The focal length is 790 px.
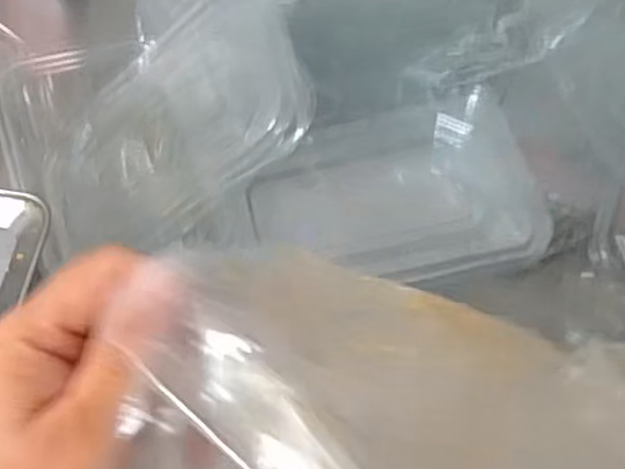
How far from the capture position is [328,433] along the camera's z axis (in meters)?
0.184

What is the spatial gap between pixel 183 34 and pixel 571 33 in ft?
0.938

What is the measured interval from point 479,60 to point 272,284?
47.4 cm

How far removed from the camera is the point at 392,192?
643 millimetres

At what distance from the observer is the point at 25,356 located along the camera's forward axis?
0.662 ft

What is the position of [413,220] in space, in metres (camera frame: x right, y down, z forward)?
(0.072, -0.009, 0.626)

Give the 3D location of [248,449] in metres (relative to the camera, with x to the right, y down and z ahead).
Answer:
(-0.015, 0.050, 0.179)

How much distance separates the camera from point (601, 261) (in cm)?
60.0

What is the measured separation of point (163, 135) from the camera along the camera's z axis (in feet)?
1.945

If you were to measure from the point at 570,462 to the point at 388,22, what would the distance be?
40.1 centimetres

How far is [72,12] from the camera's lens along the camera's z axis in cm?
85.2

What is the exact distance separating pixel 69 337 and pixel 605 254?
0.472 m

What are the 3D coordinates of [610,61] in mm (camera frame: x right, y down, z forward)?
(219, -130, 671)

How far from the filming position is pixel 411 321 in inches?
9.44

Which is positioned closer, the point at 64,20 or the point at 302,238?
the point at 302,238

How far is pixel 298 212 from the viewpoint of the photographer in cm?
63.1

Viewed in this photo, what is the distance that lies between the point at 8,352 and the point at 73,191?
0.404 meters

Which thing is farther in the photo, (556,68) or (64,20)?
(64,20)

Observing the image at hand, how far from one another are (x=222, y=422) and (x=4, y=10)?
0.779 meters

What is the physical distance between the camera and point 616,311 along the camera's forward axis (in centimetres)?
63.2
